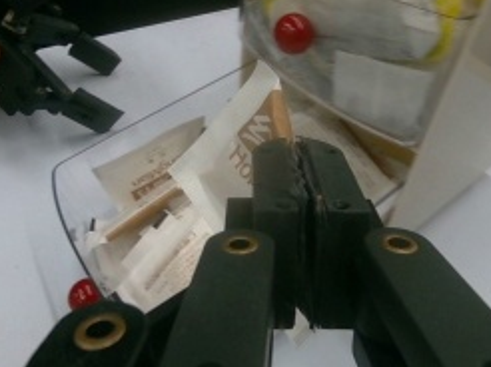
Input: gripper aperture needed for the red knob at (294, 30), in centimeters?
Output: 1.7cm.
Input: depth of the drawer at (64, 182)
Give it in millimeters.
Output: 223mm.
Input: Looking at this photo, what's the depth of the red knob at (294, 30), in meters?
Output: 0.179m.
